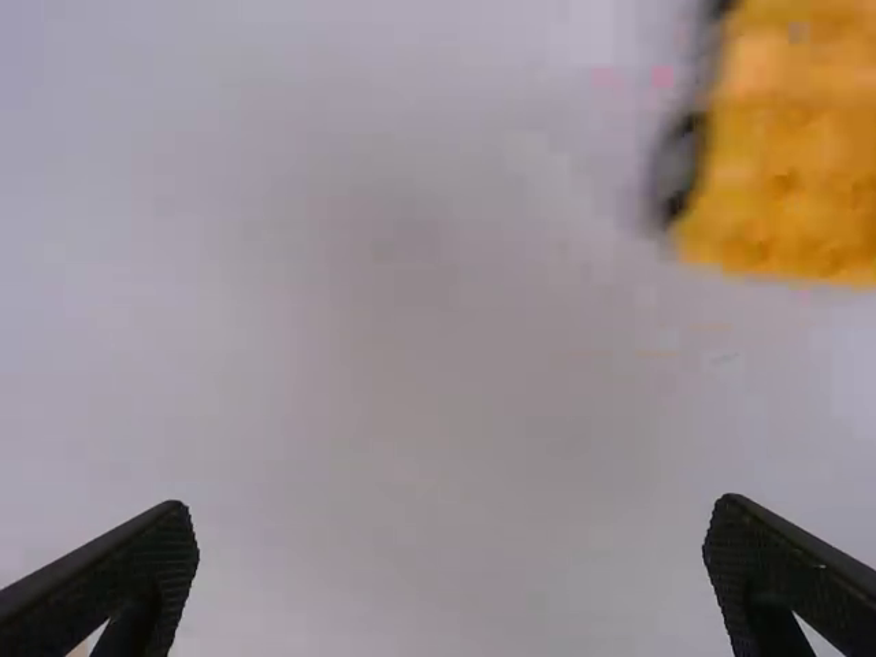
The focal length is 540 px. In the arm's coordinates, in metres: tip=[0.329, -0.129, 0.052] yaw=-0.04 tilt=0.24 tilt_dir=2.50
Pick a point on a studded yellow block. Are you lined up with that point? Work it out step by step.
Studded yellow block: at (783, 201)
Going straight down, the gripper lands at: (502, 363)
Error right in the picture ≈ 0.067 m
Error up in the picture ≈ 0.052 m
Picture right, in the arm's axes = (cos(yaw), sin(yaw)) = (cos(-0.04), sin(-0.04)) = (0.999, -0.040)
Picture up, in the arm's axes = (-sin(yaw), cos(yaw)) = (0.040, 0.999)
Move = error right × picture right + error up × picture up = 0.067 × (0.999, -0.040) + 0.052 × (0.040, 0.999) = (0.069, 0.049) m
New position = tip + move = (0.329, -0.129) + (0.069, 0.049) = (0.398, -0.080) m
Length of the move = √(0.069² + 0.049²) = 0.085 m
Lined up (within 0.02 m)? 0.085 ≥ 0.02, so no
